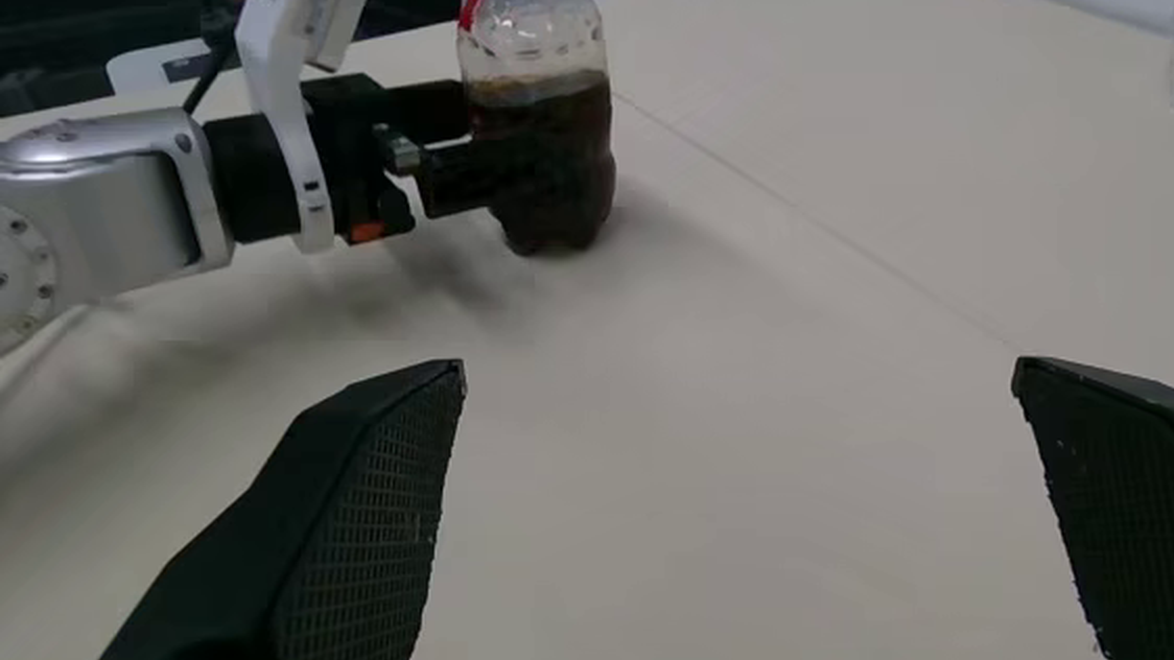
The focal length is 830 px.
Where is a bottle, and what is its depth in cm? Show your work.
Pixel: (531, 26)
Endpoints: (461, 79), (606, 61)
Apparent span = sqrt((606 - 461)^2 + (79 - 61)^2) = 146 px
Physical span ≈ 6.4 cm
Distance = focal length * physical span / apparent span = 830 * 6.4 / 146 = 36.4 cm
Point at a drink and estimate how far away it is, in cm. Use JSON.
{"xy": [558, 201], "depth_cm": 38.1}
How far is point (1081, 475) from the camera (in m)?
0.089
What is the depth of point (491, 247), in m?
0.413
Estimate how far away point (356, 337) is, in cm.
35.5
